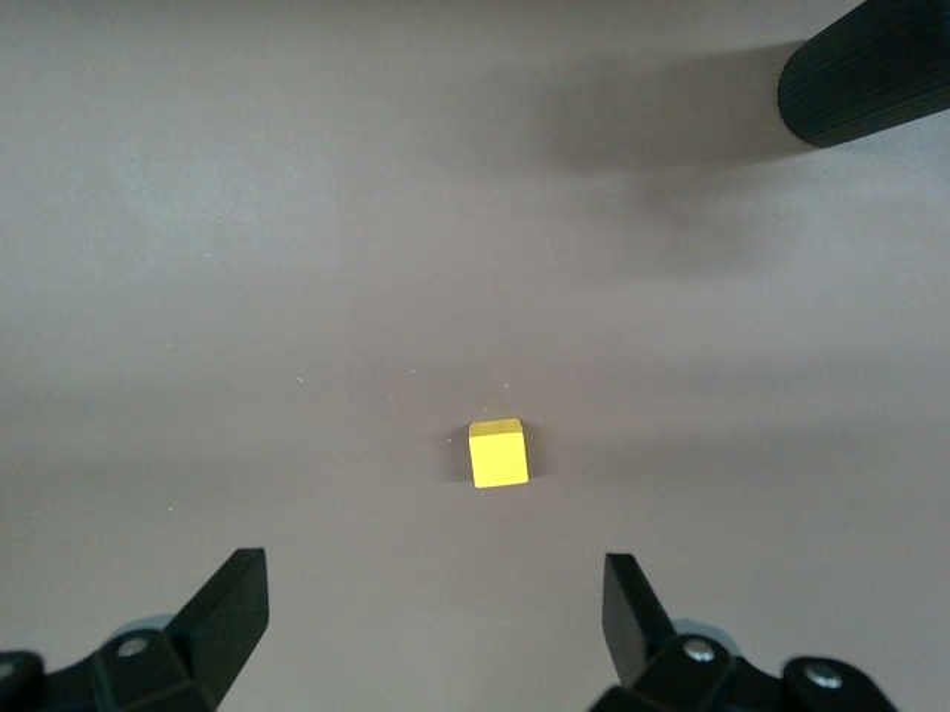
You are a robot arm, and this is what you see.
> To put a marker next to the yellow block at x=496, y=441 on the side nearest the black ribbed cylinder at x=869, y=74, should it go on the right or left of the yellow block at x=496, y=441 in the photo?
Right
> Scanning the photo from top to bottom, which of the black ribbed cylinder at x=869, y=74 or the yellow block at x=496, y=441 would you reach first?
The black ribbed cylinder
> In a pixel editor, which arrow, right or left, would you hold to drag a marker placed on the yellow block at x=496, y=441 over to the black ribbed cylinder at x=869, y=74?
Right
